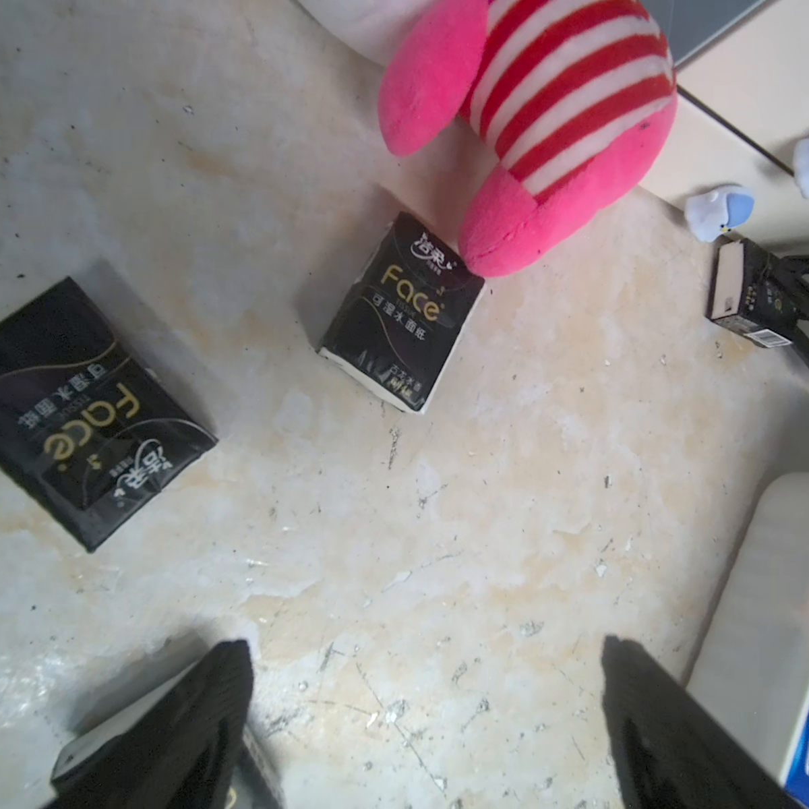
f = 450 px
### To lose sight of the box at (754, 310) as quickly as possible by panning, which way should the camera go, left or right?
Left.

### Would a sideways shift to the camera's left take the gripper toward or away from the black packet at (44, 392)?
Toward.

